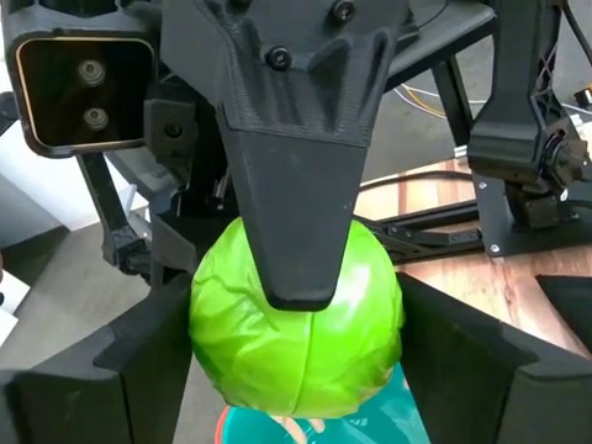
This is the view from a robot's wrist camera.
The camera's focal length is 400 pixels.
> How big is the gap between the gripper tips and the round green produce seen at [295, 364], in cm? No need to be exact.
Approximately 3 cm
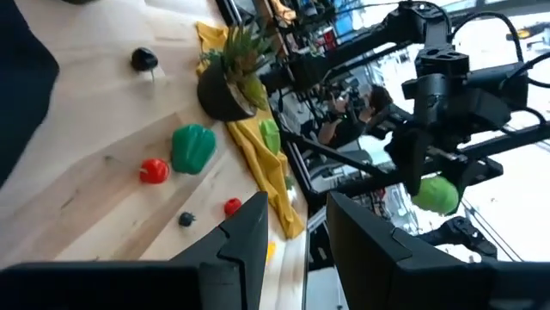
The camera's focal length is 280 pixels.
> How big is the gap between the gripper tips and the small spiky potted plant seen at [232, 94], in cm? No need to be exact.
Approximately 30 cm
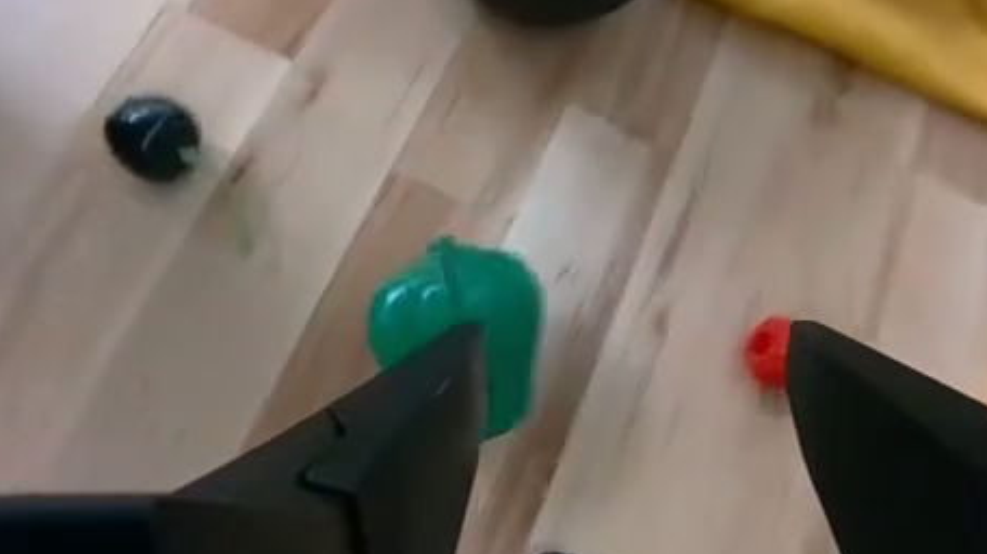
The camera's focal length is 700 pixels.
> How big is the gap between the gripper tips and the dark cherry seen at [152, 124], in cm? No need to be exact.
Approximately 17 cm
